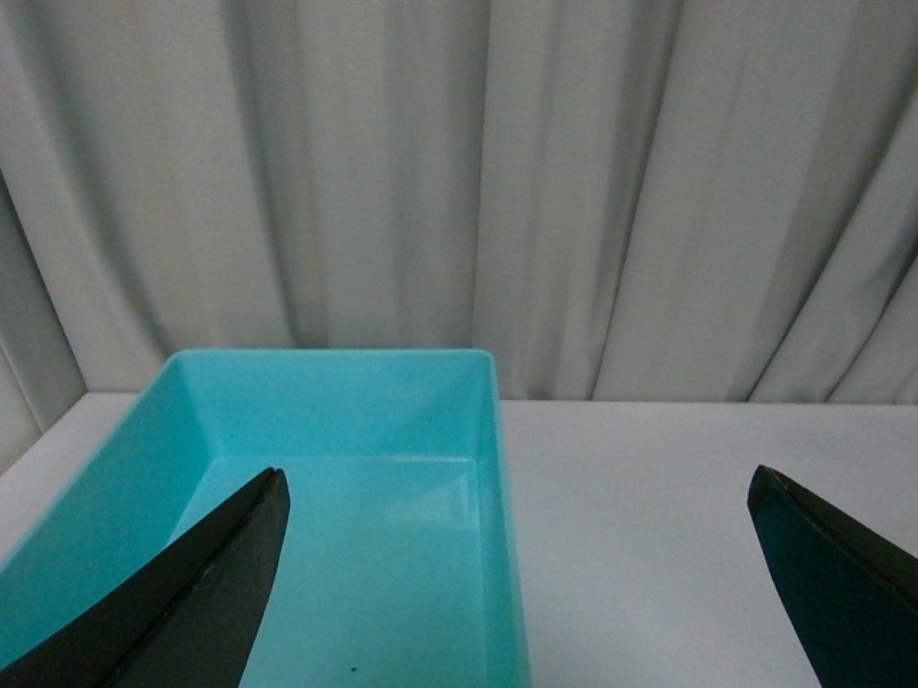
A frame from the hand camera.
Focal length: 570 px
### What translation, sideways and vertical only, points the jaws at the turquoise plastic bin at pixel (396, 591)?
left by 5 cm and down by 25 cm

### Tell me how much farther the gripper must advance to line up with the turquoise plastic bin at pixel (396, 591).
17 cm

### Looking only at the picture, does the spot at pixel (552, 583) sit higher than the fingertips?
no

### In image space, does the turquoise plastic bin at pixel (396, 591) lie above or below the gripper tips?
below

